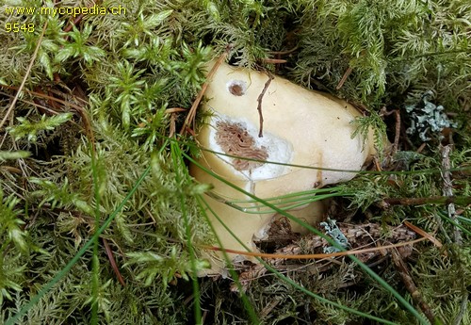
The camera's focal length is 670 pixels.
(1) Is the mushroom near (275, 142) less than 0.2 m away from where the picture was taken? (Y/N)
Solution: N
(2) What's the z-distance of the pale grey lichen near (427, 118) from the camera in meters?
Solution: 0.304
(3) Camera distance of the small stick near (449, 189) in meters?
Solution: 0.280
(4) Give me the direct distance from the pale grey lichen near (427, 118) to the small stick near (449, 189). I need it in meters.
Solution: 0.040
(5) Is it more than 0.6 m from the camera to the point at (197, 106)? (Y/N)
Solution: N
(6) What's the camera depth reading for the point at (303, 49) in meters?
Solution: 0.296
